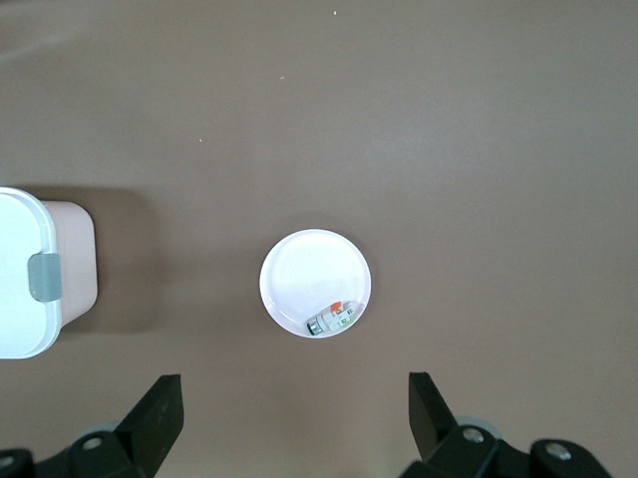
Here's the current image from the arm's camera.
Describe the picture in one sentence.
A white round plate holding a small tube-like item with a printed label sits on a plain grey-brown surface, with a lidded white container at the left edge and black gripper fingers at the bottom.
For the log: distance between the point at column 274, row 71 and the point at column 64, row 38, in cm?
I get 35.1 centimeters.
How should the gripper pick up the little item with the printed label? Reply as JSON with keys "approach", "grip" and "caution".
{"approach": "from above", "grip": "close the fingers across its narrow side", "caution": "squeeze lightly and avoid knocking the rim beneath it"}
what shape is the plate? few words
Round, like a disc
Give the 3D distance separating the point at column 468, row 431 and the point near column 299, row 274. (in cm)
Somewhere around 55.4 centimeters.
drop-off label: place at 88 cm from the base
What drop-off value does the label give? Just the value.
88 cm
Which one is closer up, the point at column 468, row 431 or the point at column 438, row 134?
It looks like the point at column 468, row 431 is nearer.
